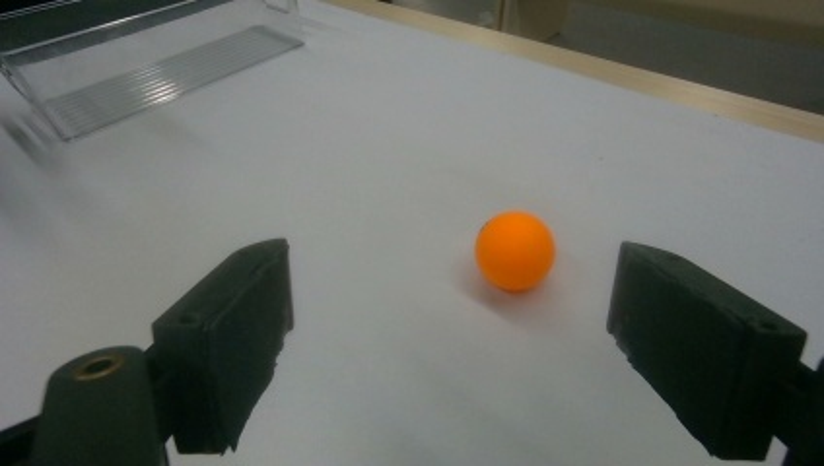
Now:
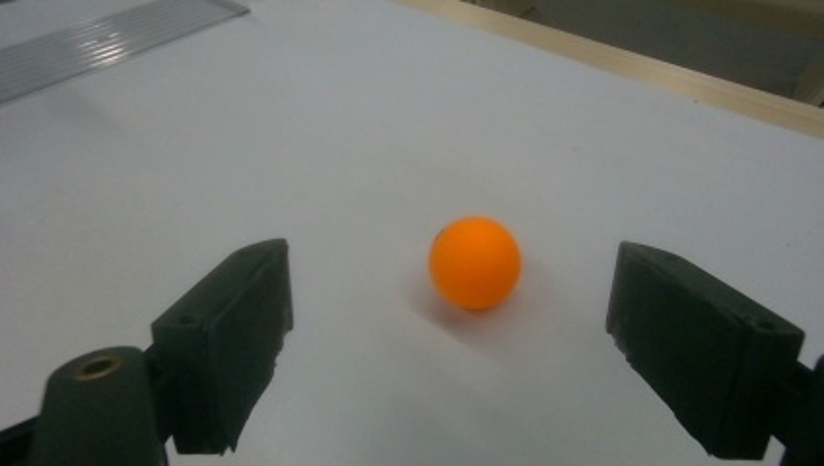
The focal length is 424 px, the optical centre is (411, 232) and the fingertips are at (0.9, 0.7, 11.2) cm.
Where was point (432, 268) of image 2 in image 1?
[478, 255]
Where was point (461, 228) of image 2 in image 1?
[503, 220]
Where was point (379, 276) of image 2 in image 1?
[430, 265]
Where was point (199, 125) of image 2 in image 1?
[266, 140]
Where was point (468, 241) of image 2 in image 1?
[509, 232]
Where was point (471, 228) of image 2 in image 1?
[512, 220]
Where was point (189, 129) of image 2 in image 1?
[257, 144]
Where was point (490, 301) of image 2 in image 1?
[528, 283]
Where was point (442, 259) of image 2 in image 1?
[486, 247]
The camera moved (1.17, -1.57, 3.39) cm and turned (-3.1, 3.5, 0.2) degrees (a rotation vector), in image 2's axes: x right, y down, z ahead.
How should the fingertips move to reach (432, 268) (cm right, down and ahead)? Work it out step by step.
Match in image 1: (478, 255)
Lens distortion: small
Corrected for the turn = (478, 255) rotated by (3.1, -3.5, -0.2) degrees = (452, 232)
Parallax in y = 232 − 268 = -36 px
Pixels from centre = 232 − 232 = 0 px
Depth = (focal length × move down − pixels from centre × move ahead) ÷ parallax = (424 × (-1.57) − 0 × 3.39) ÷ (-36) = (-665.68 − 0) ÷ (-36) = -665.68 ÷ (-36) = 18.5 cm
Right of the camera = (x − centre x) × depth ÷ focal length = (432 − 411) × 18.5 ÷ 424 = 0.9 cm
Down from the camera = (y − centre y) × depth ÷ focal length = (268 − 232) × 18.5 ÷ 424 = 1.6 cm
Offset = (right, down, depth) − fingertips = (0.9, 1.6, 18.5) − (0.9, 0.7, 11.2) = (0.0, 0.9, 7.3) cm
Between the fingers? no
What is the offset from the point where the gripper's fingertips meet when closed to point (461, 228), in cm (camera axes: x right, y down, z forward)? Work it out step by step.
Match in image 1: (503, 220)
Lens distortion: small
Corrected for the turn = (503, 220) rotated by (3.1, -3.5, -0.2) degrees = (476, 197)
Parallax in y = 197 − 228 = -31 px
Pixels from centre = 197 − 232 = -35 px
Depth = (focal length × move down − pixels from centre × move ahead) ÷ parallax = (424 × (-1.57) − (-35) × 3.39) ÷ (-31) = (-665.68 − (-118.65)) ÷ (-31) = -547.03 ÷ (-31) = 17.6 cm
Right of the camera = (x − centre x) × depth ÷ focal length = (461 − 411) × 17.6 ÷ 424 = 2.1 cm
Down from the camera = (y − centre y) × depth ÷ focal length = (228 − 232) × 17.6 ÷ 424 = -0.2 cm
Offset = (right, down, depth) − fingertips = (2.1, -0.2, 17.6) − (0.9, 0.7, 11.2) = (1.2, -0.9, 6.4) cm
Between the fingers? no
